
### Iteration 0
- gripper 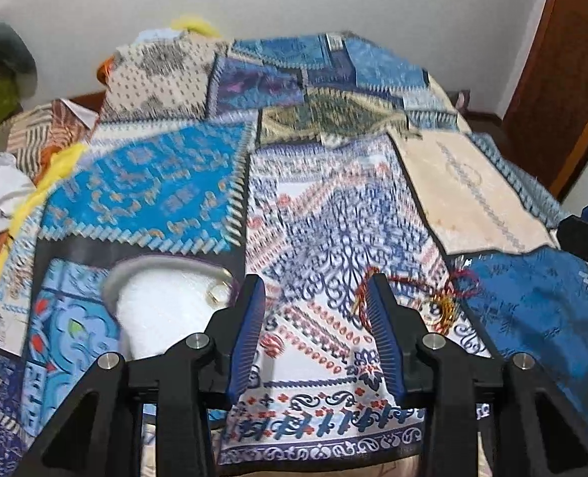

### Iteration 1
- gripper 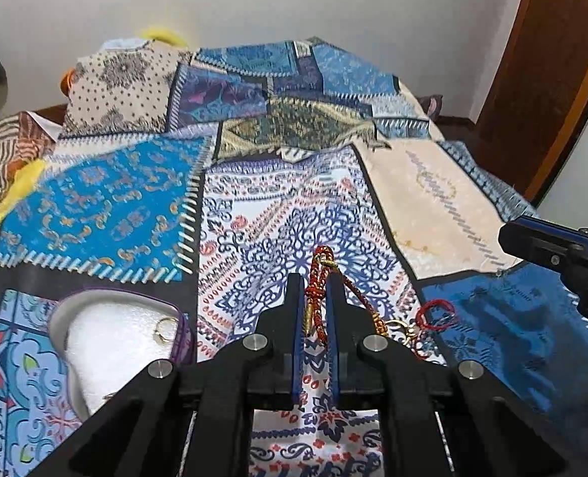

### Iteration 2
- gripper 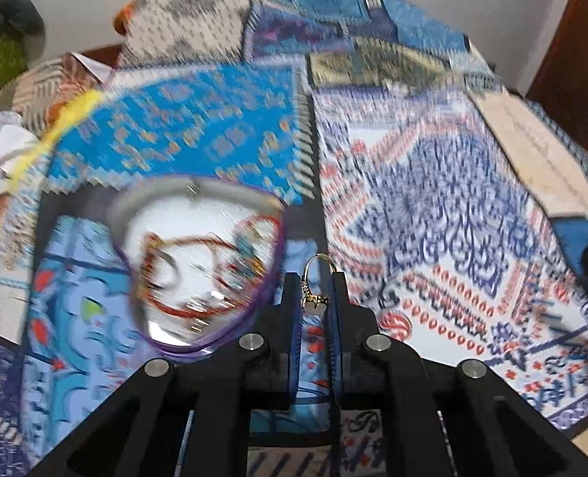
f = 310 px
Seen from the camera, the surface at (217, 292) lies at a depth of 14.1 cm.
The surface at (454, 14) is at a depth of 116.7 cm.
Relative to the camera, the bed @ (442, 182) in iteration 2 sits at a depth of 17.4 cm.
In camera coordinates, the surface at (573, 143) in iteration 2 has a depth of 27.1 cm.
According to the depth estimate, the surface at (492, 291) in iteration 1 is 19.8 cm from the camera.
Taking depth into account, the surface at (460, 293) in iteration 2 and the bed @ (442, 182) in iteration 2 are 7.6 cm apart.
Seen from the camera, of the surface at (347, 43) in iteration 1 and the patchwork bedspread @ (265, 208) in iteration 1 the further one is the surface at (347, 43) in iteration 1.
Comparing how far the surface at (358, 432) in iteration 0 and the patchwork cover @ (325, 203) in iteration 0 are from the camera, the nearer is the surface at (358, 432) in iteration 0.
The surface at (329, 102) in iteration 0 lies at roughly 47.1 cm from the camera.
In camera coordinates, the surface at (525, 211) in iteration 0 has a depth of 28.8 cm.
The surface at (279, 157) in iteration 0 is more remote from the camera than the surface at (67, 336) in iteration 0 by 15.0 cm.
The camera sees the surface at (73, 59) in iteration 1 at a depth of 97.0 cm.
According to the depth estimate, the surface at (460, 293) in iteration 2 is 13.1 cm from the camera.
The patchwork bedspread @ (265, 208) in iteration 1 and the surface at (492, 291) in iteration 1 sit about 21.0 cm from each other.
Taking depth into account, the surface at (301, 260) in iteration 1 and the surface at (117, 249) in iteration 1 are 16.3 cm apart.
